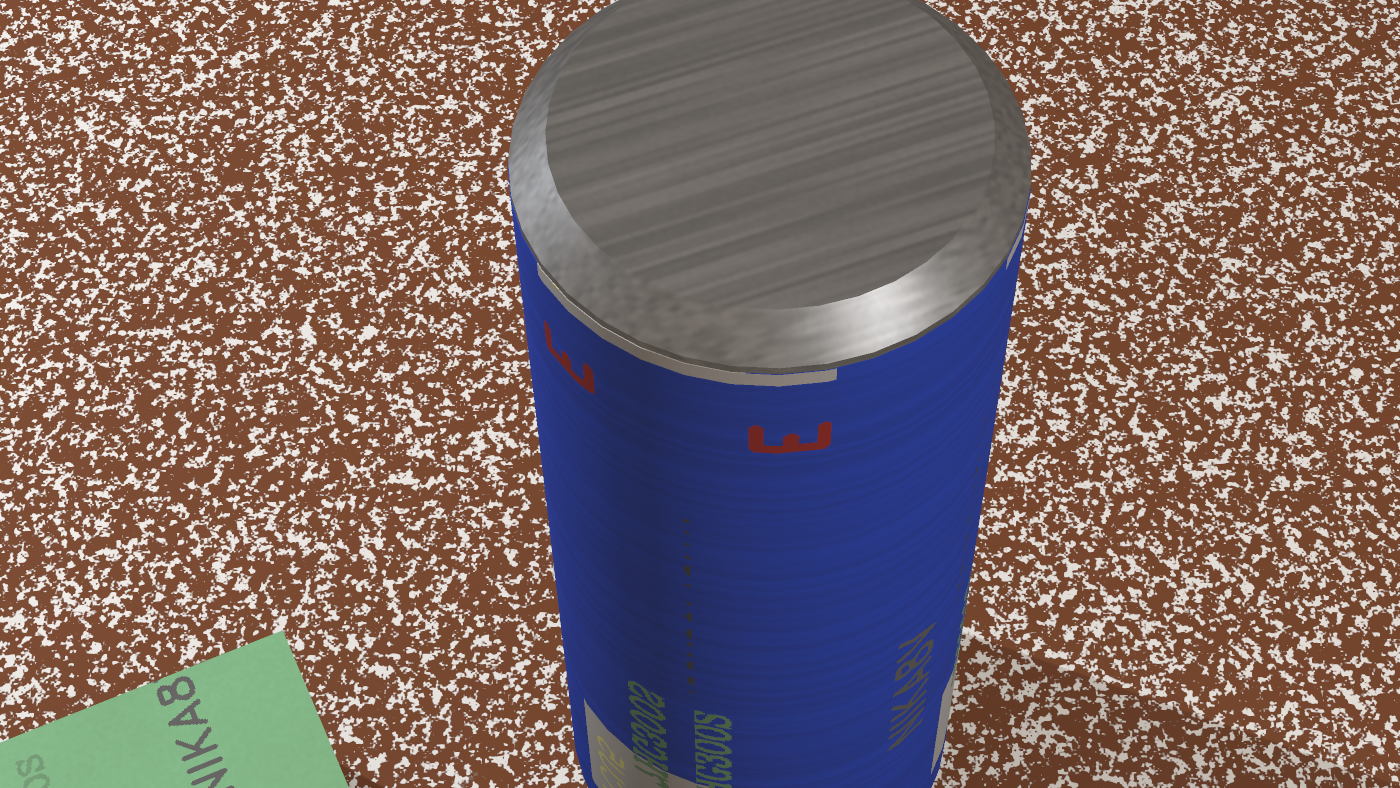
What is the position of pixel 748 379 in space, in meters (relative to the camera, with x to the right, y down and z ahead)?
(0.005, -0.001, 0.240)

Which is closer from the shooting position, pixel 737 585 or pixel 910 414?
pixel 910 414

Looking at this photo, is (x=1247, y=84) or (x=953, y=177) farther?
(x=1247, y=84)

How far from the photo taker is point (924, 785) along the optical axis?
0.343m

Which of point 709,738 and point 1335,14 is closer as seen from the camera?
point 709,738

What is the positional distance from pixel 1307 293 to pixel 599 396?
18.6 cm

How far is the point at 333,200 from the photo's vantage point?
1.369 feet

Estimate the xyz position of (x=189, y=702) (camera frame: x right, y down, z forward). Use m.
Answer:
(-0.068, 0.041, 0.331)

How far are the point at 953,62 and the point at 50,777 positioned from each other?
6.11 inches

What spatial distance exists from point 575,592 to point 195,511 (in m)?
0.104

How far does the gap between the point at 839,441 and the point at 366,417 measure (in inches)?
6.16

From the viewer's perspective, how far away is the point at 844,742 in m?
0.309

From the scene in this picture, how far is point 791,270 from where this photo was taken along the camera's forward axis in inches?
9.46

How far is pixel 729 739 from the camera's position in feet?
1.000

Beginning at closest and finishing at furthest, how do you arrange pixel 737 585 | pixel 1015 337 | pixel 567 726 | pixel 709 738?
pixel 737 585 → pixel 709 738 → pixel 567 726 → pixel 1015 337

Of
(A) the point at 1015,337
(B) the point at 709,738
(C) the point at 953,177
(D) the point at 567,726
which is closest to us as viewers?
(C) the point at 953,177

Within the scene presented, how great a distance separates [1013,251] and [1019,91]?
0.185 metres

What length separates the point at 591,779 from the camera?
345mm

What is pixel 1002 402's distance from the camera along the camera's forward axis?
393 mm

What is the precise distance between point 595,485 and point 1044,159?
172 mm

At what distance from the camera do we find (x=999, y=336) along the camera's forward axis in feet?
0.854

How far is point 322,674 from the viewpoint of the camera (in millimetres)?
367

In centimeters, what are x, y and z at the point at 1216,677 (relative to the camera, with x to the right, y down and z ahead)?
(7.5, 4.1, 36.5)
